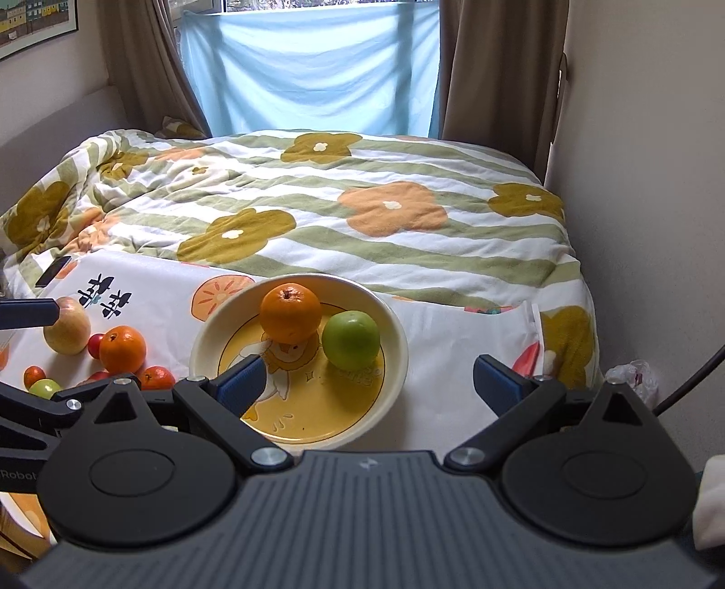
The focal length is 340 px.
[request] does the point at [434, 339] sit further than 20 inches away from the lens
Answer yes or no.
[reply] No.
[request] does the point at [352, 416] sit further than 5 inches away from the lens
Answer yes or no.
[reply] Yes.
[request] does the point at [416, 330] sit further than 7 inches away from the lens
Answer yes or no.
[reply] Yes.
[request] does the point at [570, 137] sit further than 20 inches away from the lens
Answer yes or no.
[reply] Yes.
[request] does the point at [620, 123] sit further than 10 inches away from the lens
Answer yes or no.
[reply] Yes.
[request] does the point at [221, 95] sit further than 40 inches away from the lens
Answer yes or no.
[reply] Yes.
